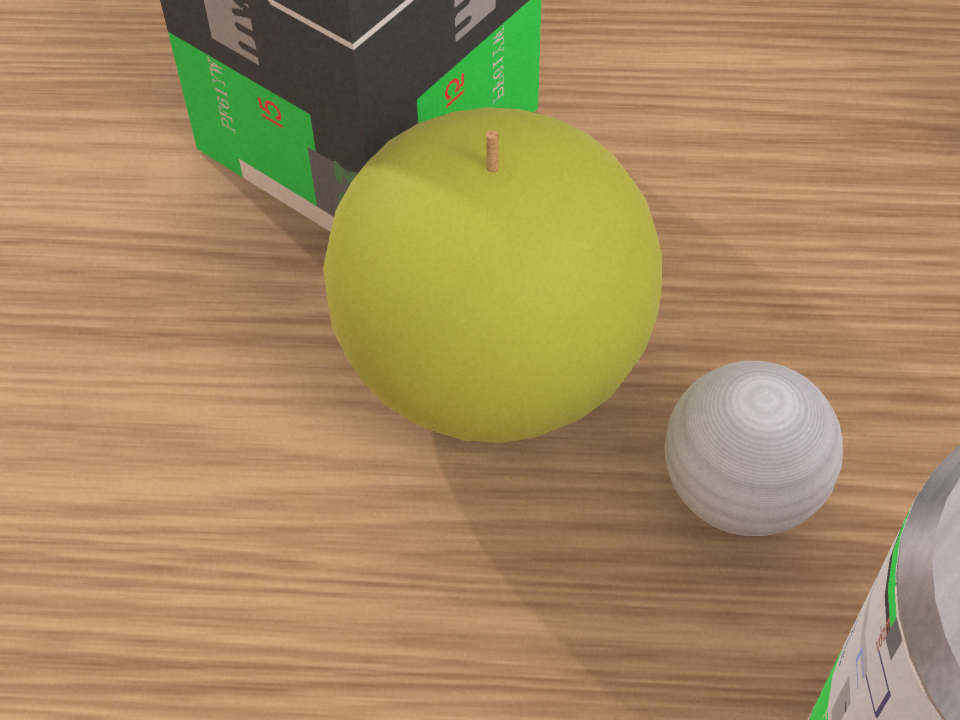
What is the depth value of the ball near (x=753, y=448)?
(a) 42.2 centimetres (b) 30.0 centimetres
(b) 30.0 centimetres
Work out how much farther the point at (x=259, y=66) lies from the camera than the point at (x=598, y=190) does.
(a) 8.5 centimetres (b) 4.6 centimetres
(b) 4.6 centimetres
How far does the point at (x=756, y=267) lie from the point of view of this shot?
(a) 62.1 centimetres (b) 37.5 centimetres (c) 13.7 centimetres (d) 22.7 centimetres
(b) 37.5 centimetres
